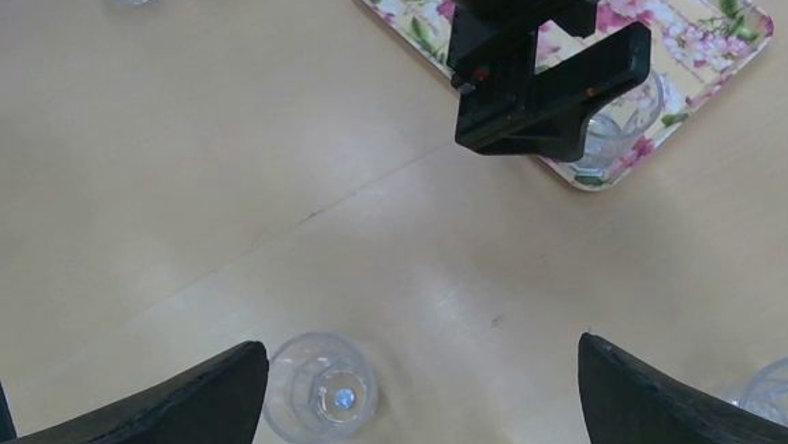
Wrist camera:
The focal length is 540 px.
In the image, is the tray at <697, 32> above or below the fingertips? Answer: above
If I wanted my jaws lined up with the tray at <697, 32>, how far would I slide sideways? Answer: 8.3 inches to the right
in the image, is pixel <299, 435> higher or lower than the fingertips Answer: lower
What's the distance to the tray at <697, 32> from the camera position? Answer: about 16.8 inches
